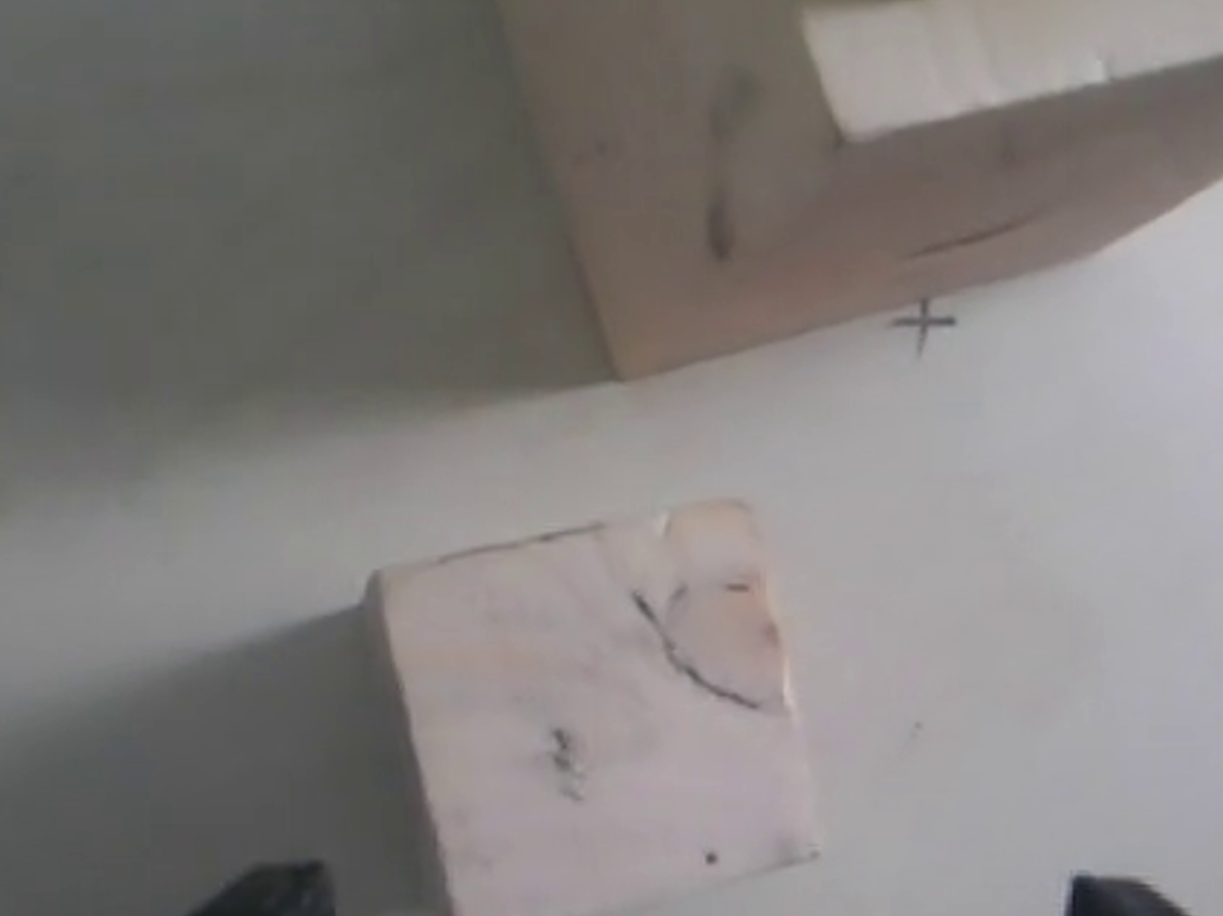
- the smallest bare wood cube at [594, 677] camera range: 144 millimetres
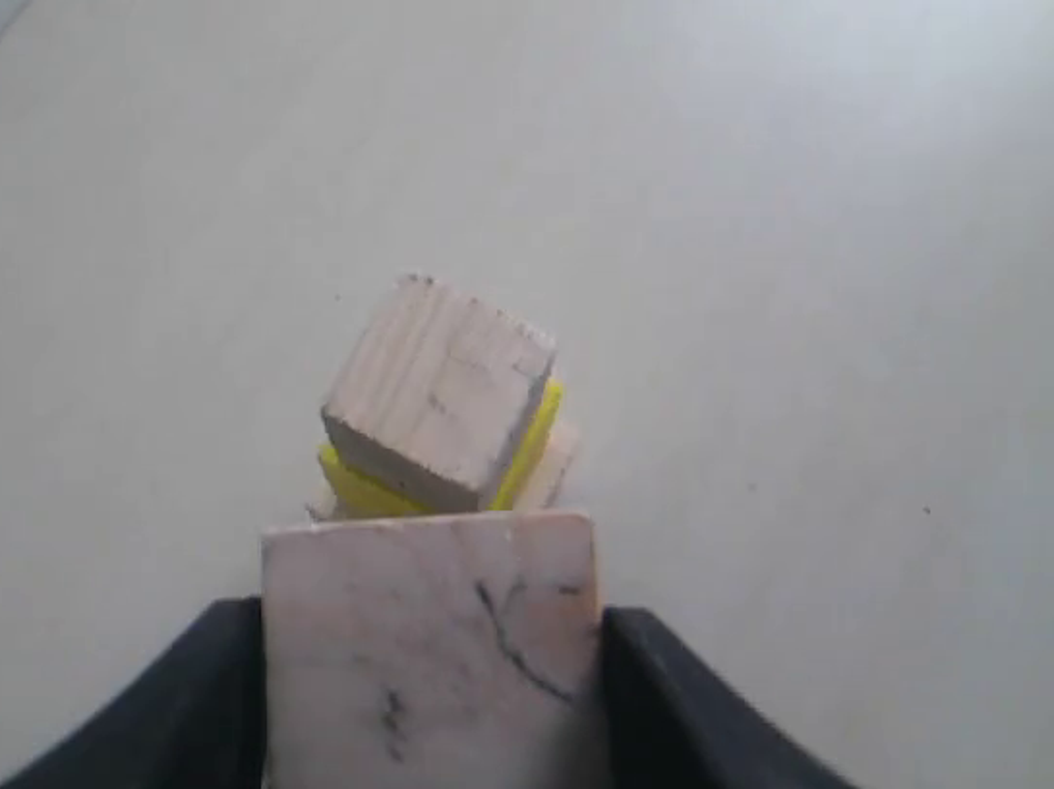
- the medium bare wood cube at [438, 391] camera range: 258 millimetres
